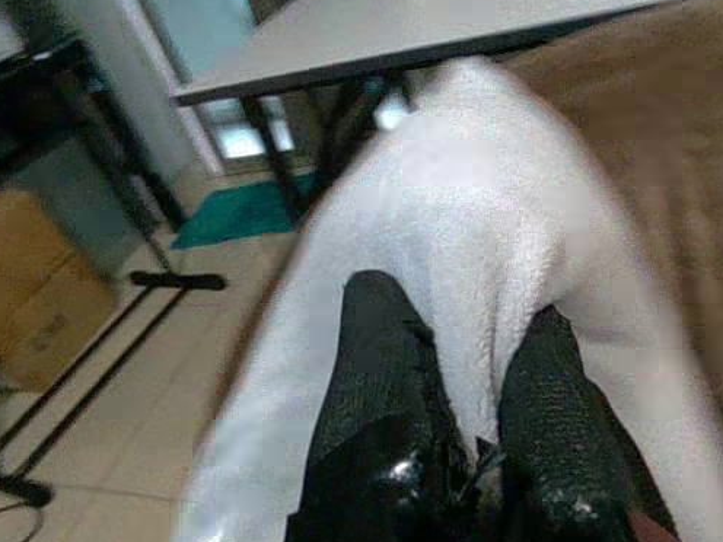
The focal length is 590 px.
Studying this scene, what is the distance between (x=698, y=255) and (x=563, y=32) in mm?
251

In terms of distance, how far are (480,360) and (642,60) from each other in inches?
17.12

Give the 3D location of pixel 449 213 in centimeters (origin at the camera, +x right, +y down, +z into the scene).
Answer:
(1.2, -0.8, 7.8)

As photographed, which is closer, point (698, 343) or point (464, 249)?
point (464, 249)

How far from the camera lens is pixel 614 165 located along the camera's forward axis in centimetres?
41.1

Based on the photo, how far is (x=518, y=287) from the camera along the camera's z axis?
0.070 metres

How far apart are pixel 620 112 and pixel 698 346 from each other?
17.7 centimetres

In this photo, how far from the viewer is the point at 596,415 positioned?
6.2cm

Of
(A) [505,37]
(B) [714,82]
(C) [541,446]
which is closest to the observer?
(C) [541,446]

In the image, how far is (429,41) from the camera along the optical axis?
593 mm

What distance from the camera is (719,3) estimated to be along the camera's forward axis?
0.422m

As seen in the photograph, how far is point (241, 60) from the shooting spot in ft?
2.551

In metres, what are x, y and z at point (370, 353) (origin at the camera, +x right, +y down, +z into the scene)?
(0.001, 0.009, 0.068)

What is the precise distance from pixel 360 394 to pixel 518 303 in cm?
2.1

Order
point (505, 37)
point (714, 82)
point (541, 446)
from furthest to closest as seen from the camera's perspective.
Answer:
point (505, 37), point (714, 82), point (541, 446)

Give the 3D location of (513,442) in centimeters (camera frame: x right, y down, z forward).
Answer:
(1.6, 1.8, 6.1)

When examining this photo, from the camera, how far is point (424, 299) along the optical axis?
74 mm

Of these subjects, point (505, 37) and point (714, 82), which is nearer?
point (714, 82)

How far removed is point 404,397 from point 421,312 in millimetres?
14

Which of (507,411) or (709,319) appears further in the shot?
(709,319)

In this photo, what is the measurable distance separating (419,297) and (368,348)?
0.011 meters

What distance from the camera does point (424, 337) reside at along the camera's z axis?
0.071m

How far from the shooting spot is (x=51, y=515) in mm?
1222
